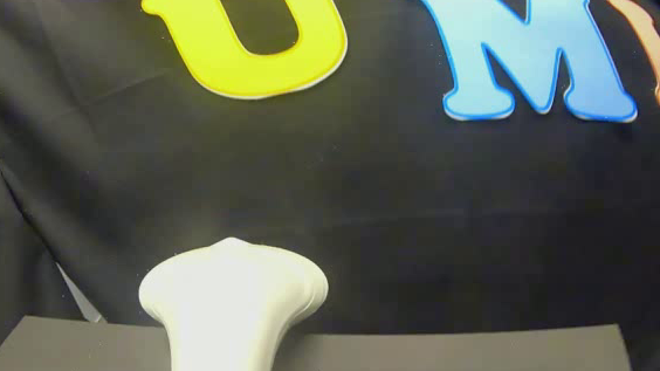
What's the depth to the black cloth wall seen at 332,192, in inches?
26.8
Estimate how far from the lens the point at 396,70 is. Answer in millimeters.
592
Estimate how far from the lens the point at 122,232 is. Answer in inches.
27.9
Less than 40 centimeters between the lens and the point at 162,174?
No
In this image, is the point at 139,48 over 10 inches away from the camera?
Yes
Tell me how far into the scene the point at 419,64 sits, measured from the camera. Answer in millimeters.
581
